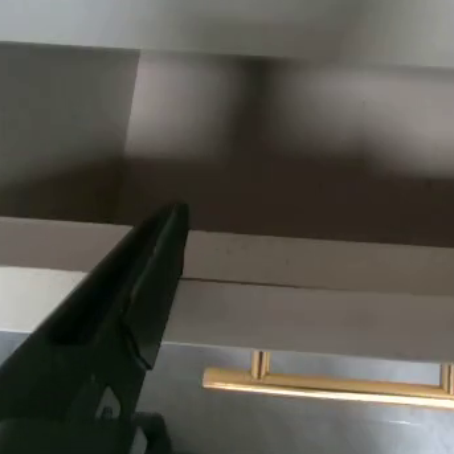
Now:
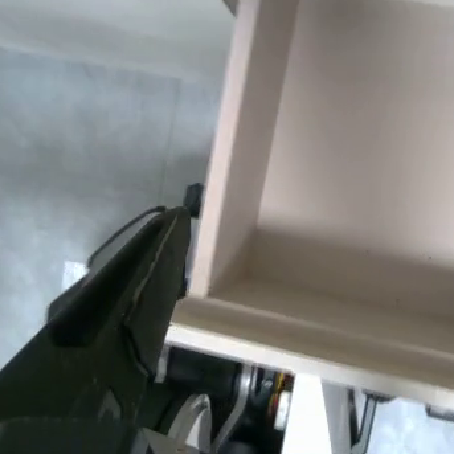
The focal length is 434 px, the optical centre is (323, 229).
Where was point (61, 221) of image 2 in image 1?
out of view
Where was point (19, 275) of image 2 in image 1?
out of view
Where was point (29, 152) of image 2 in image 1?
out of view
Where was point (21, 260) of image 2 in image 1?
out of view
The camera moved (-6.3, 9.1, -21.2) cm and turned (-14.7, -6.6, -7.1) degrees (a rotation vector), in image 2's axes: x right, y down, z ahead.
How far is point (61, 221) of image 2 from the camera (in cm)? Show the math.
Same point in image 1: out of view, so can't triangulate
Estimated depth ≈ 98.0 cm
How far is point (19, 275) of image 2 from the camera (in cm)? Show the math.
Same point in image 1: out of view, so can't triangulate
Estimated depth ≈ 103.3 cm
